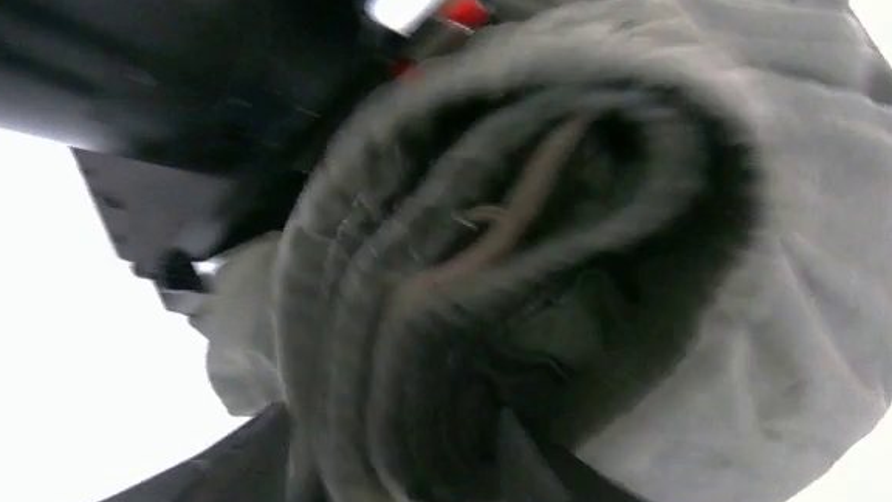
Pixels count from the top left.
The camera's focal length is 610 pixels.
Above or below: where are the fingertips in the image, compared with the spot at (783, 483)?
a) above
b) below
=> a
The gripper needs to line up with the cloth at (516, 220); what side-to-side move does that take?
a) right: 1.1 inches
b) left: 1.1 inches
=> a
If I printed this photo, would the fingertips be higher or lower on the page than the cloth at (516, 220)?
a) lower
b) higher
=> a
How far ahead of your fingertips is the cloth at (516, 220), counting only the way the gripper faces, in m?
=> 0.020 meters
